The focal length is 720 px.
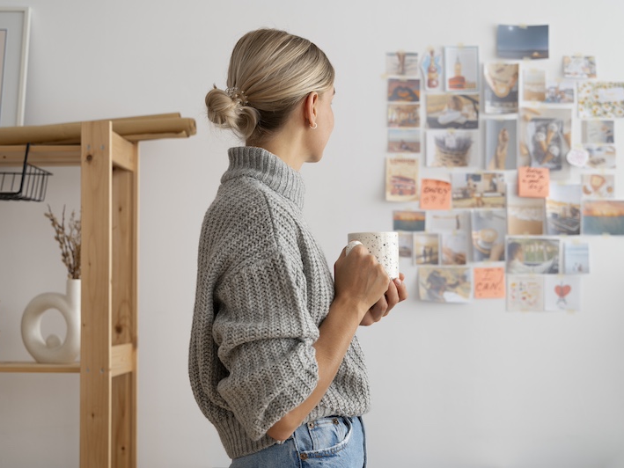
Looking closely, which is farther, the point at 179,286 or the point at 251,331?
the point at 179,286

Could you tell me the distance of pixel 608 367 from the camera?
2128mm

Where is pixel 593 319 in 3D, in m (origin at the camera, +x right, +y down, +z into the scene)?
(0.83, 0.25, 2.13)

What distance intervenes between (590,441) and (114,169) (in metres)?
1.59

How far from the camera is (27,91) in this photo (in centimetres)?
216

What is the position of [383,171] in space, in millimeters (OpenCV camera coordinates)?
(212, -184, 2145)

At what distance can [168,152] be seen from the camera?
2.14m

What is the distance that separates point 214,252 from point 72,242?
119 cm

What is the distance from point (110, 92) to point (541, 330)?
4.78 ft

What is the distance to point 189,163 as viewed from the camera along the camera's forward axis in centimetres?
214

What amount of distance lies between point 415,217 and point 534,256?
0.37 m

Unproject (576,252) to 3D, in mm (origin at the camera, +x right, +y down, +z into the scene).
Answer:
(784, 54, 2142)

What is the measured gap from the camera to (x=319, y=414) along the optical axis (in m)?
1.01

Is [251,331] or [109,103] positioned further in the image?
[109,103]

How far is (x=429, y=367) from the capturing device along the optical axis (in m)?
2.12

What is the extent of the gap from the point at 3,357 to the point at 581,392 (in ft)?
5.55

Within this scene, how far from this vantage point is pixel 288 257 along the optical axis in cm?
96

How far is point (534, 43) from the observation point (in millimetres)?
2169

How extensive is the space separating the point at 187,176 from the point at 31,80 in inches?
21.7

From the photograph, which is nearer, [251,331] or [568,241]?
[251,331]

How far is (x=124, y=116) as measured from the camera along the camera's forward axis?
2.15 meters
